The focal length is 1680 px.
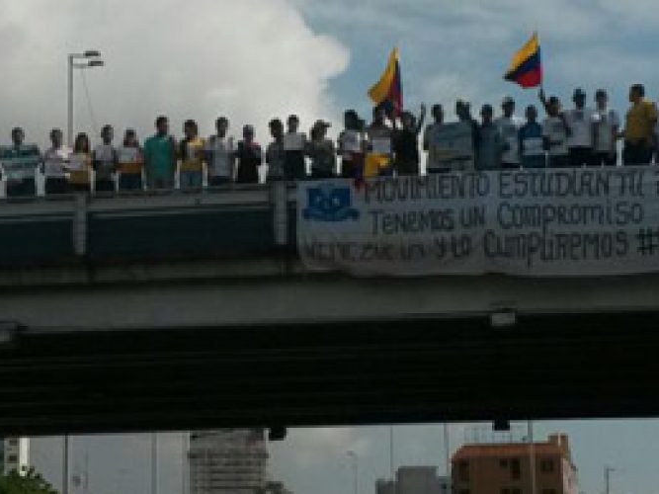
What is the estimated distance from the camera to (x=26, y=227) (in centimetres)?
2017

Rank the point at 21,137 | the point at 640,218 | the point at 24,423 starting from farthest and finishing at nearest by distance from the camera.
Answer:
the point at 24,423
the point at 21,137
the point at 640,218

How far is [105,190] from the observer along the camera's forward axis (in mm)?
21881

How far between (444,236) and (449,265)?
1.12 feet

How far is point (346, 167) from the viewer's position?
68.5ft

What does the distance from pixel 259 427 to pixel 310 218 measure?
14.6m

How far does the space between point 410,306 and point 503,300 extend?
108cm

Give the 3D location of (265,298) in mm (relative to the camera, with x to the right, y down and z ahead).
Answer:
(-757, 612, 19807)

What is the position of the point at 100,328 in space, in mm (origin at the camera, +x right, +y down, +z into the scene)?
(-2734, 972, 20050)

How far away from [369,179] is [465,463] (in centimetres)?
6002

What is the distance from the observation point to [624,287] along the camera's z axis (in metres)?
19.0

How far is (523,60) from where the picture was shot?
23.3 metres

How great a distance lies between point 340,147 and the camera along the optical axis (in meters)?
20.9

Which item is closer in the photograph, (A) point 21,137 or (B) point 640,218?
(B) point 640,218

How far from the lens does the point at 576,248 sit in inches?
745

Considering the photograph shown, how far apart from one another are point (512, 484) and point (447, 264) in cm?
6082

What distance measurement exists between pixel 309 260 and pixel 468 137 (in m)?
2.64

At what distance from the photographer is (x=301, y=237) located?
1947cm

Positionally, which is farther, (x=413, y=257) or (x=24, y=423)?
(x=24, y=423)

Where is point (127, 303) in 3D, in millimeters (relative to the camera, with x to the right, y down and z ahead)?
(-2409, 679, 20093)

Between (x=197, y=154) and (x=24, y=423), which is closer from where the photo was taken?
(x=197, y=154)

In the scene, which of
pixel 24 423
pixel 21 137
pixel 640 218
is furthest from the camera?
pixel 24 423

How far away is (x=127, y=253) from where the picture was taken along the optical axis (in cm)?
1987
